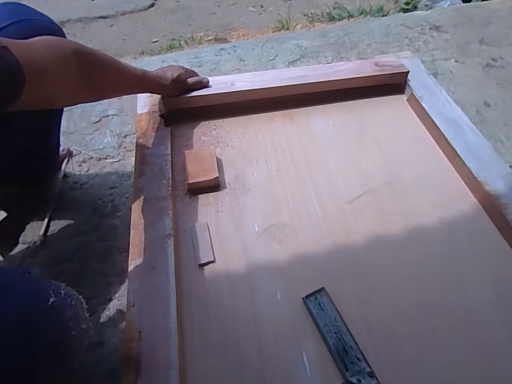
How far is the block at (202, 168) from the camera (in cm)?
57.3
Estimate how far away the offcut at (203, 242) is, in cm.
49.9
